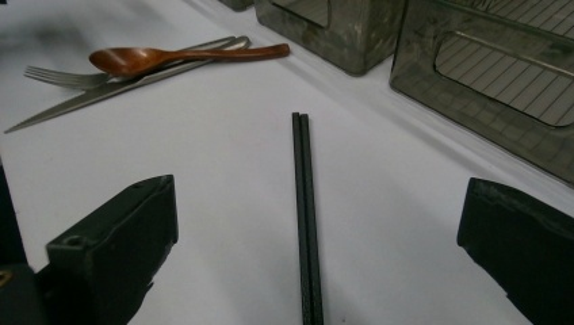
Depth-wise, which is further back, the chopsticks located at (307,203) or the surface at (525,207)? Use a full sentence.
Between the chopsticks located at (307,203) and the surface at (525,207), the more distant from the lens is the chopsticks located at (307,203).

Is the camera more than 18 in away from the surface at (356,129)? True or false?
false

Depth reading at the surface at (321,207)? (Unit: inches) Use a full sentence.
The camera sees the surface at (321,207) at a depth of 7.1 in.

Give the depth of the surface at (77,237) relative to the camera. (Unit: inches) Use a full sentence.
The distance between the lens and the surface at (77,237) is 2.2 in.

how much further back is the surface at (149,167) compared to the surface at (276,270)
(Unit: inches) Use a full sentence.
The additional distance from the camera to the surface at (149,167), beyond the surface at (276,270), is 2.1 in.

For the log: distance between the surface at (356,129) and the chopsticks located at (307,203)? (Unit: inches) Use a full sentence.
The actual distance between the surface at (356,129) and the chopsticks located at (307,203) is close to 2.8 in.

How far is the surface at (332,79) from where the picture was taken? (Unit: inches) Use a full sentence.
From the viewpoint of this photo, the surface at (332,79) is 9.9 in away.

